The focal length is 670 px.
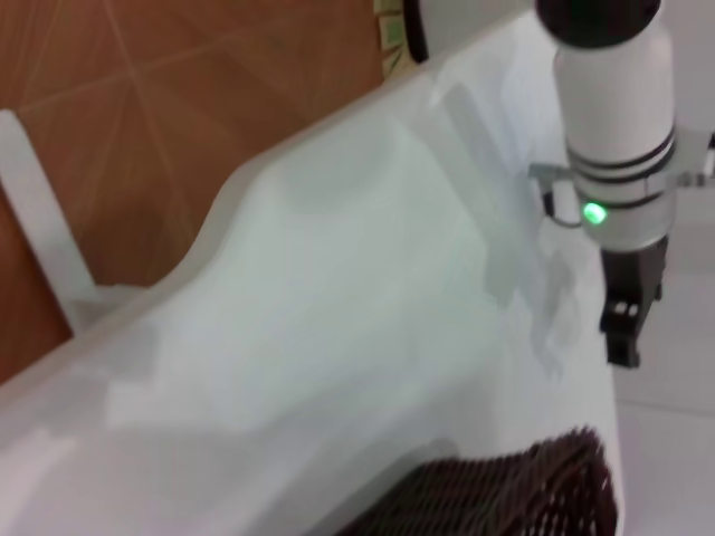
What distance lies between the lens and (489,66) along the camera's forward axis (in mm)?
436

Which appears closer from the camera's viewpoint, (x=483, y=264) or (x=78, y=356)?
(x=78, y=356)

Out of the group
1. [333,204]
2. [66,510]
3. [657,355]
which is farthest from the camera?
[657,355]

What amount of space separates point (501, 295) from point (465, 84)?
0.479ft

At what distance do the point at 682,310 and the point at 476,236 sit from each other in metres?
0.556

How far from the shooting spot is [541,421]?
543 millimetres

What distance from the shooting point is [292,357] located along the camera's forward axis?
0.966ft

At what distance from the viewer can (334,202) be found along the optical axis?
1.033 ft

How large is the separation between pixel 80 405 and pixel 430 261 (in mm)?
219

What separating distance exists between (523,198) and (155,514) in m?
0.341

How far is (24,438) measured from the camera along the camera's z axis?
7.94 inches

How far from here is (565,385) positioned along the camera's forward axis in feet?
1.908

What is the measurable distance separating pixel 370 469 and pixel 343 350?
6.9 cm

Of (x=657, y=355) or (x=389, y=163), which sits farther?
(x=657, y=355)

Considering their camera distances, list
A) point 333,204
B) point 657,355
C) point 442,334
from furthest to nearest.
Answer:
point 657,355
point 442,334
point 333,204

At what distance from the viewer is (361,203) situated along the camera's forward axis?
332 millimetres

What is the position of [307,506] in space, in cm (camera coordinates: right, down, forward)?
(-2.6, 10.7, 30.7)

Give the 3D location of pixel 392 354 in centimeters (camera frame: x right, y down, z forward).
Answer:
(1.5, 4.5, 35.8)

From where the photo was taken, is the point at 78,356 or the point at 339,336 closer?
the point at 78,356

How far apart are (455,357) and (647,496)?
608 mm

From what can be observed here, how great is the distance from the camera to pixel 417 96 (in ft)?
1.212

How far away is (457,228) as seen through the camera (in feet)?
1.351

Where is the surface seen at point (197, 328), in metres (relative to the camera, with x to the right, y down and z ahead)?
(-0.062, 0.022, 0.251)
